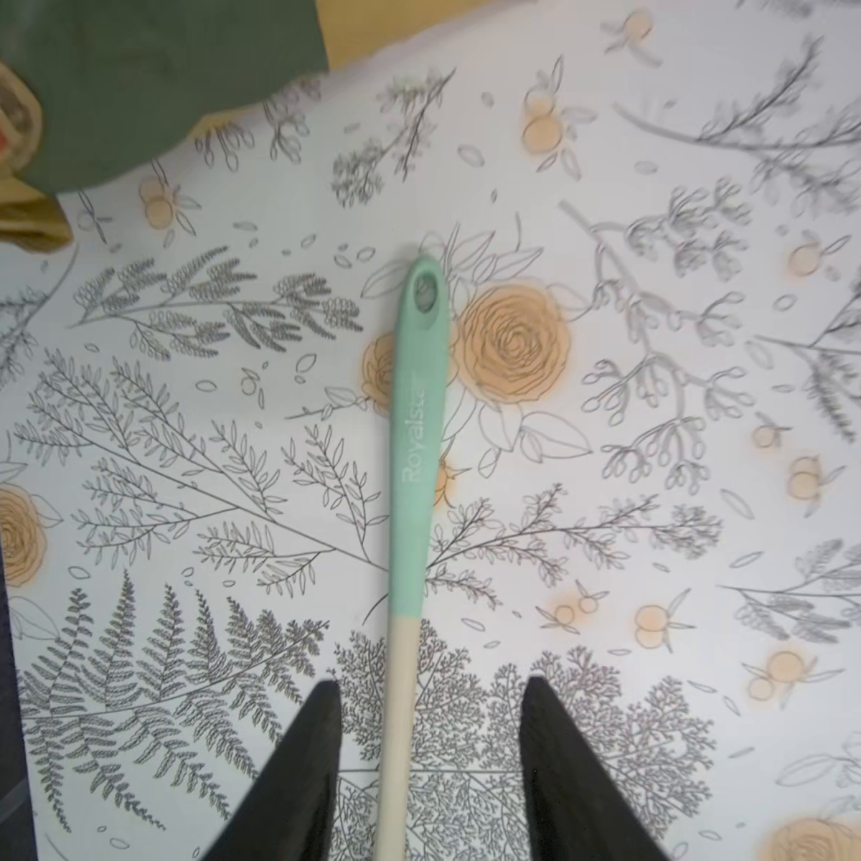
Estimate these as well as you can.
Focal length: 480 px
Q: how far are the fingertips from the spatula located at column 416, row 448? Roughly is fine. Looks like 0.08m.
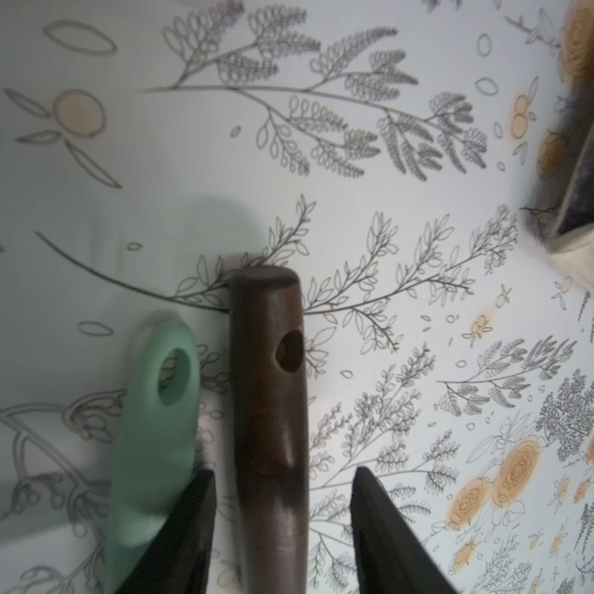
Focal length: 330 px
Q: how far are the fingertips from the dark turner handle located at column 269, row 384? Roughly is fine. Looks like 0.04m.
